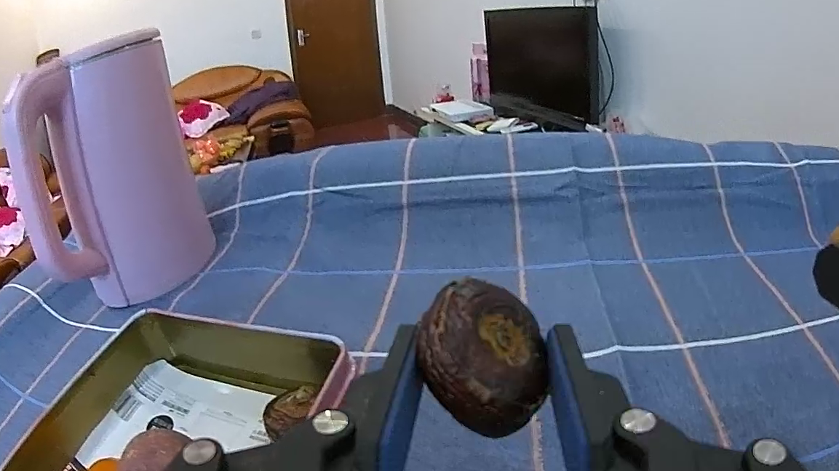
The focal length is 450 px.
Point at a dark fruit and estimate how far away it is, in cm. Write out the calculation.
Pixel: (479, 339)
Edge pixels: (432, 304), (537, 409)
Span in the image = sqrt((537 - 432)^2 + (409 - 304)^2) = 148 px
Physical span ≈ 3.7 cm
Distance = focal length * physical span / span in the image = 450 * 3.7 / 148 = 11.2 cm
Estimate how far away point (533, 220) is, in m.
0.345
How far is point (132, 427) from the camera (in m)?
0.171
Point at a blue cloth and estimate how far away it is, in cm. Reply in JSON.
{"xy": [677, 254], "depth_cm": 31.4}
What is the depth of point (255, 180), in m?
0.394
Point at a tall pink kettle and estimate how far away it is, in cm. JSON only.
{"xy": [134, 205], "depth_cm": 27.1}
